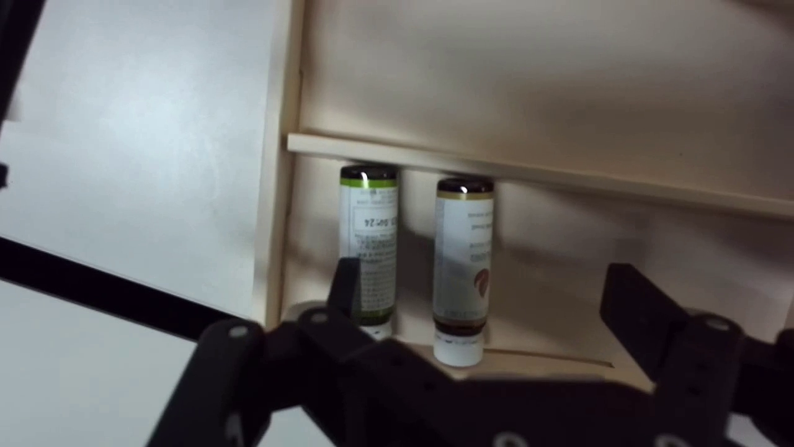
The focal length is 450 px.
Tell me if the brown-banded bottle at column 461, row 254 is wider than 1cm.
A) Yes B) No
A
Kindly provide the distance between the green-banded bottle at column 376, row 216 and the brown-banded bottle at column 461, row 254.
A) 5cm B) 4cm
B
Could you tell me how long the brown-banded bottle at column 461, row 254 is in the real world?
A) 4cm B) 8cm C) 15cm D) 2cm
B
Camera-to-green-banded bottle at column 376, row 216 range?
A) 8cm B) 28cm C) 18cm D) 12cm
C
